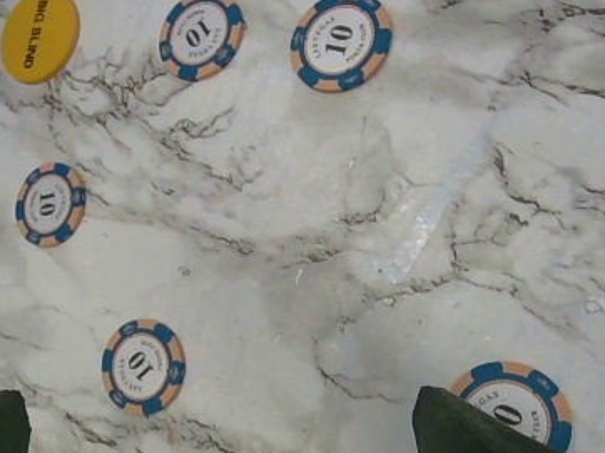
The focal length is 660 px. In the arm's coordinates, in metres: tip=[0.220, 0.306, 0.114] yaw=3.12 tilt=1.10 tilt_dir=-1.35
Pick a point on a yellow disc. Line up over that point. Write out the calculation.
Yellow disc: pixel (39, 39)
Spot straight below the gripper: (347, 415)
Offset right in the image ≈ -0.145 m
Offset up in the image ≈ 0.184 m
Image right, in the arm's axes = (cos(yaw), sin(yaw)) = (cos(3.12), sin(3.12)) = (-1.000, 0.022)
Image up, in the arm's axes = (-sin(yaw), cos(yaw)) = (-0.022, -1.000)
Move = offset right * image right + offset up * image up = -0.145 * (-1.000, 0.022) + 0.184 * (-0.022, -1.000) = (0.141, -0.187) m
New position = tip + move = (0.220, 0.306) + (0.141, -0.187) = (0.361, 0.119) m
Distance to move = sqrt(0.141^2 + (-0.187)^2) = 0.234 m
Lined up before the move (within 0.02 m)? 0.234 >= 0.02, so no
